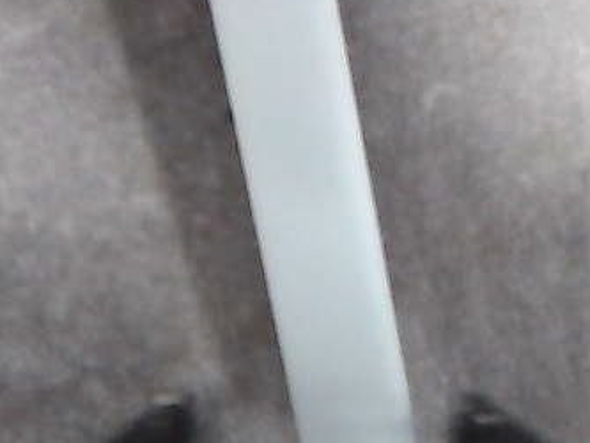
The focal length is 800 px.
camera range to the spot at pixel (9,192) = 5.4 inches
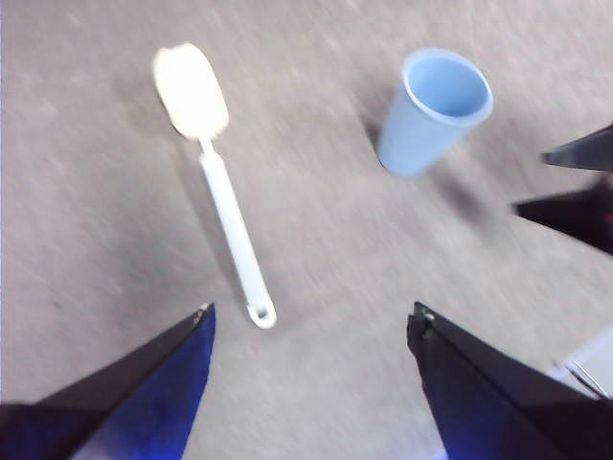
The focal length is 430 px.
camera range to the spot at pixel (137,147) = 16.6 inches
